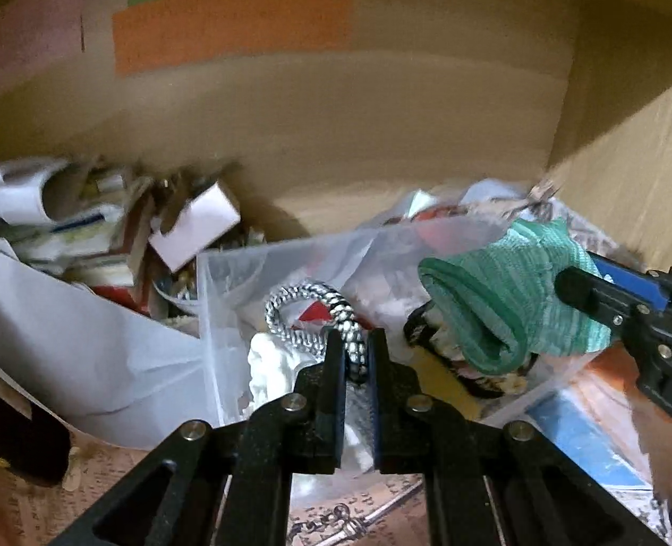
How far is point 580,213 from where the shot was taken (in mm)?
357

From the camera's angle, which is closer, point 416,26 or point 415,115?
point 416,26

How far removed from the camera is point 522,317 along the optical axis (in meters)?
0.129

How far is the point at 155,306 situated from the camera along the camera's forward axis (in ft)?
0.789

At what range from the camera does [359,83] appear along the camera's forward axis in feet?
0.867

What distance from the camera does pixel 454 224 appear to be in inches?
10.40

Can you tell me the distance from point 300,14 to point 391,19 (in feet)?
0.273

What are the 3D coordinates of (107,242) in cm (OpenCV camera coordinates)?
(-14.2, -1.7, 16.5)

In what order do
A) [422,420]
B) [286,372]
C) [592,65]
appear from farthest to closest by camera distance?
[592,65], [286,372], [422,420]

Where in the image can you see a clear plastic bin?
[231,339]

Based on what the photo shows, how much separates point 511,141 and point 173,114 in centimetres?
38.9

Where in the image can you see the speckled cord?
(305, 304)

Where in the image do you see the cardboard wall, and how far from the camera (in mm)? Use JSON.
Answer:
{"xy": [411, 126], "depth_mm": 309}

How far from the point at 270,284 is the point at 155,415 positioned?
0.138 metres

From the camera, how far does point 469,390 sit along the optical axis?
7.37 inches

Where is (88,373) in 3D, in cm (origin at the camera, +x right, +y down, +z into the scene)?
(-17.0, 7.0, 16.8)

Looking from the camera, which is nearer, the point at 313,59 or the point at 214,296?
the point at 214,296

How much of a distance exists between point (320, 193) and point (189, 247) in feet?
0.497

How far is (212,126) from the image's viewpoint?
9.91 inches

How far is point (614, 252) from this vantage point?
312 millimetres
